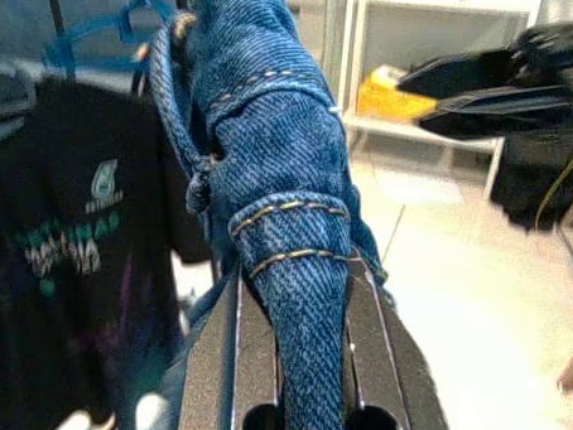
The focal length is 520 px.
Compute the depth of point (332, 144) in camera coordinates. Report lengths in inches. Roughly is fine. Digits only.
4
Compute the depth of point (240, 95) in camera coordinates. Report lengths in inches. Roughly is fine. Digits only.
4
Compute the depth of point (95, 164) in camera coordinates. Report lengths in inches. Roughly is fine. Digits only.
21
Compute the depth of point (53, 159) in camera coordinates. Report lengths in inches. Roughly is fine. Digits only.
21
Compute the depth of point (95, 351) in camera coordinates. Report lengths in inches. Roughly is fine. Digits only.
26
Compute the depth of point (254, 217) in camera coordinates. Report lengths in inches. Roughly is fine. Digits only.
3
